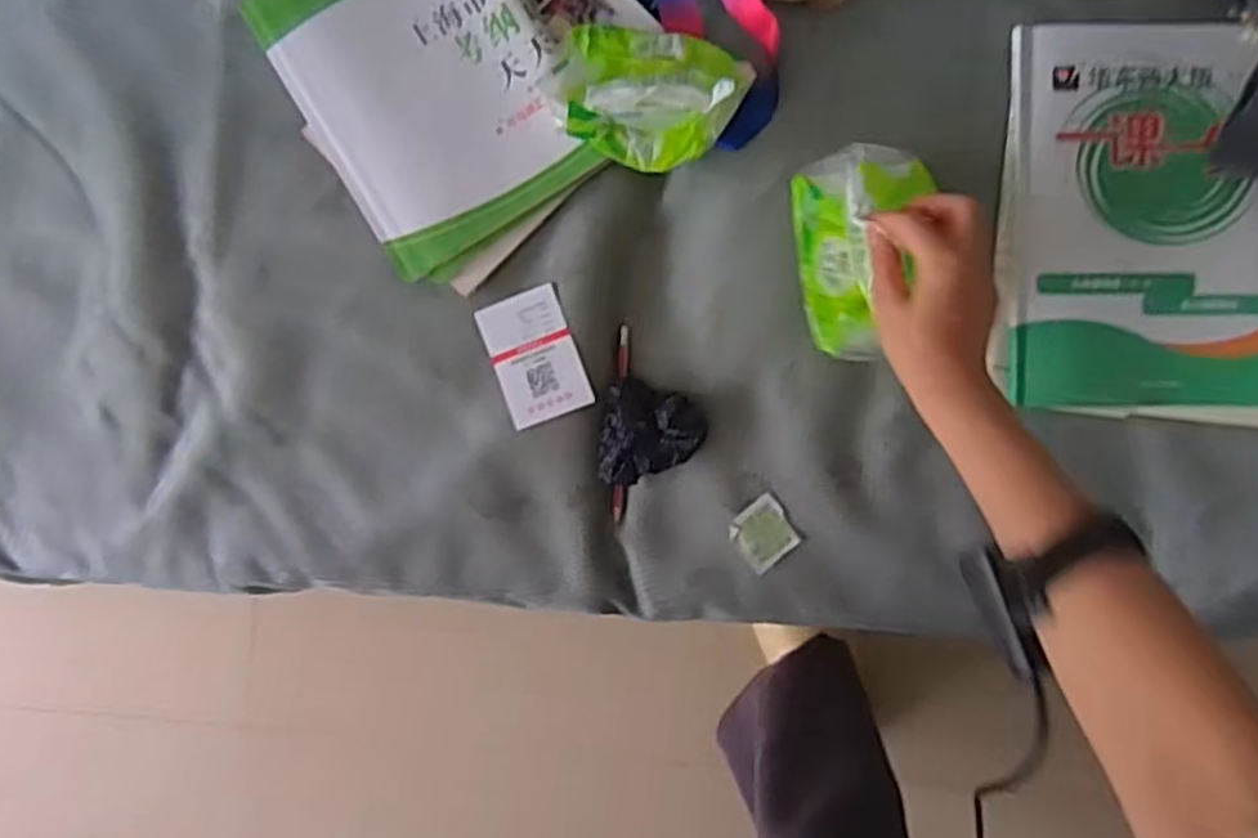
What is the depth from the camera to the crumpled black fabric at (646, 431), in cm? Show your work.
Edges: (631, 374), (631, 487)
True span across the line of sight ≈ 9.0 cm
Span in pixels = 487 - 374 = 113 px
Focal length ≈ 890 px
Depth = focal length · true span / span in pixels = 890 · 9.0 / 113 = 70.9 cm
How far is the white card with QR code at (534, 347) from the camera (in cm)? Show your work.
Edges: (511, 296), (558, 418)
True span across the line of sight ≈ 10.4 cm
Span in pixels = √((558 - 511)² + (418 - 296)²) = 131 px
Depth = focal length · true span / span in pixels = 890 · 10.4 / 131 = 70.7 cm
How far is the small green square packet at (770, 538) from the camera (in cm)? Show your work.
Edges: (743, 508), (784, 559)
True span across the line of sight ≈ 5.3 cm
Span in pixels = √((784 - 743)² + (559 - 508)²) = 65 px
Depth = focal length · true span / span in pixels = 890 · 5.3 / 65 = 72.6 cm
